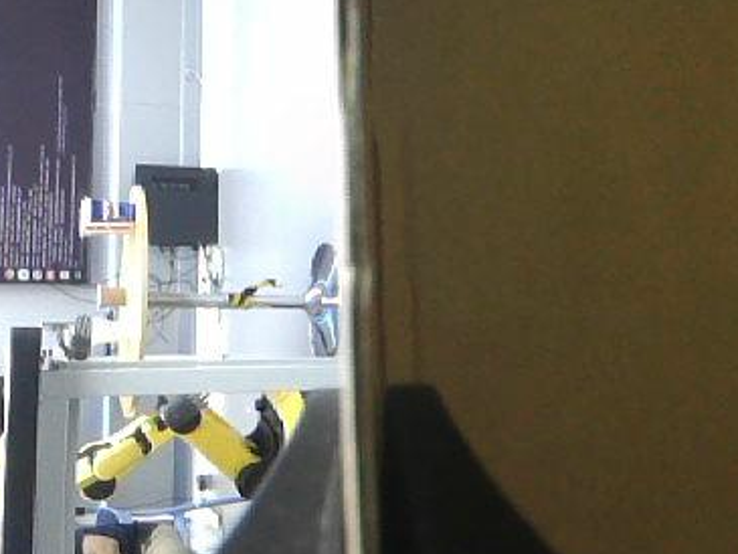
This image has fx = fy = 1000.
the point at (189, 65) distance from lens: 6526 mm
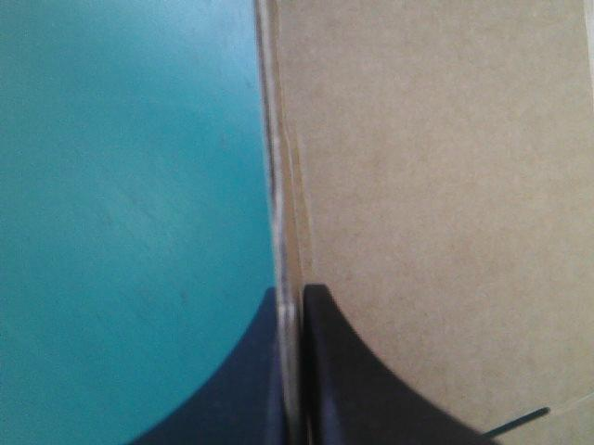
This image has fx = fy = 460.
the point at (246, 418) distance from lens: 64 mm
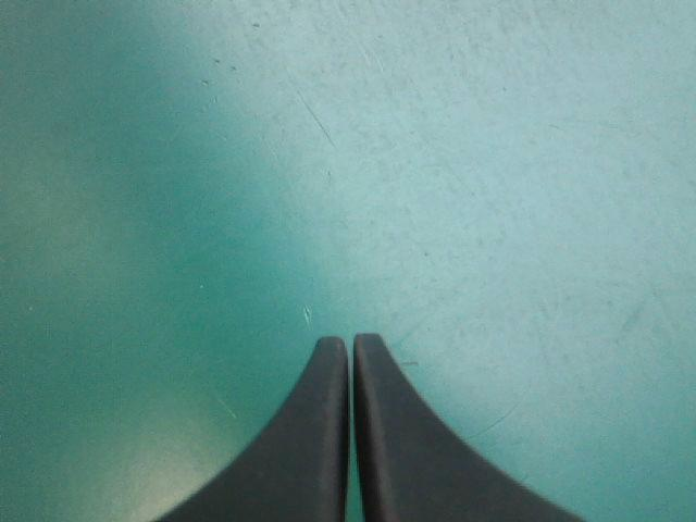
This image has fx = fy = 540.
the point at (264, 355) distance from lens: 255 mm
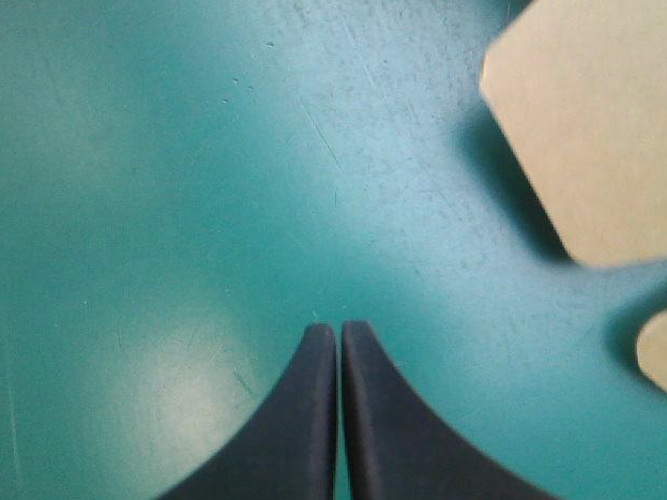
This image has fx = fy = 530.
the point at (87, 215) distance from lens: 326 mm
